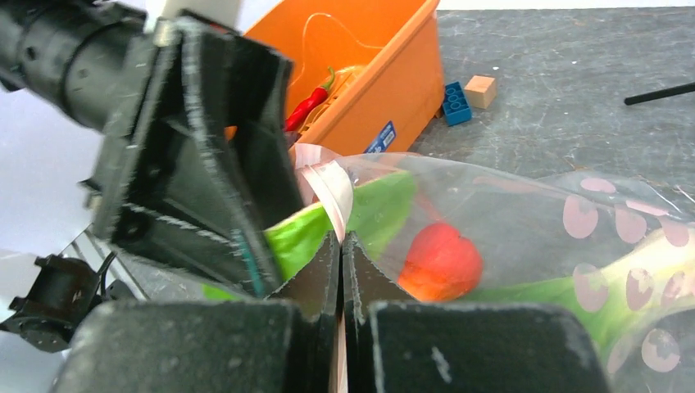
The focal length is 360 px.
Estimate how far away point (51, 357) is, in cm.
51.4
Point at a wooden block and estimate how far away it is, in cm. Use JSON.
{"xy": [481, 88], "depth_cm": 46.0}
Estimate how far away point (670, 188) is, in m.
0.329
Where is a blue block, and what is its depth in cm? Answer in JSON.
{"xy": [456, 108], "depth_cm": 46.5}
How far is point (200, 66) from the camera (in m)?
0.123
